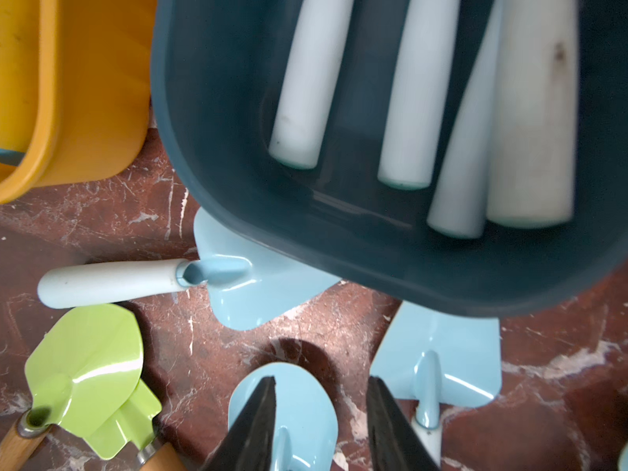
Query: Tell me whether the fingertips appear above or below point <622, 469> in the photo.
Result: Above
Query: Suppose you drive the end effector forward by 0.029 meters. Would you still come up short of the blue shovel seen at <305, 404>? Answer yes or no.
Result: Yes
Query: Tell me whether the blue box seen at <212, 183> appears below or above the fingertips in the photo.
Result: Above
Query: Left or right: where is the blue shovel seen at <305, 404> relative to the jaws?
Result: Left
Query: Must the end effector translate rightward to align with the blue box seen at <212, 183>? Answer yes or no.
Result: No
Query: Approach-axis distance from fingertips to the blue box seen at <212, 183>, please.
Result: About 1.4 inches
